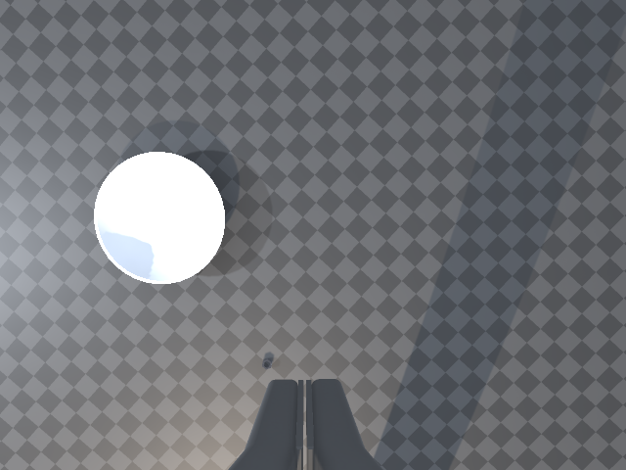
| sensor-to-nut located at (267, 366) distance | 362 millimeters |
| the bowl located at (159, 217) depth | 353 millimeters |
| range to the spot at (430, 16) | 340 millimeters |
